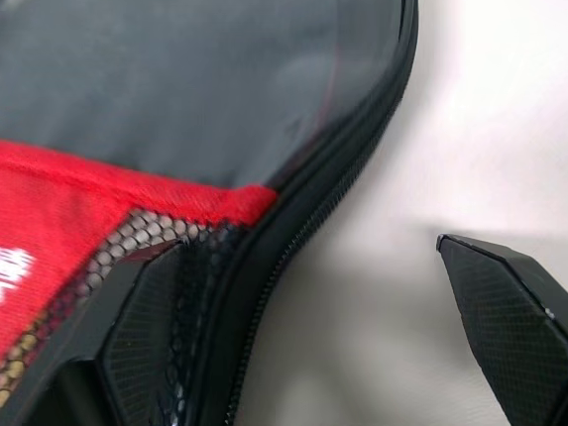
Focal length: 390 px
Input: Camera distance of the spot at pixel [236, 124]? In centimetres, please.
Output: 12.1 centimetres
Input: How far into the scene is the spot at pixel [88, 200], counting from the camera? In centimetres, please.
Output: 11.5 centimetres
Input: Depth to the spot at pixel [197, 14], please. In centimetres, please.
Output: 14.8 centimetres
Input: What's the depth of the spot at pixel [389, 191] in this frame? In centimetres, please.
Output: 12.0 centimetres
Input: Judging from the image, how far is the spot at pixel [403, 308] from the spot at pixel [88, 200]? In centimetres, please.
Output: 9.6 centimetres
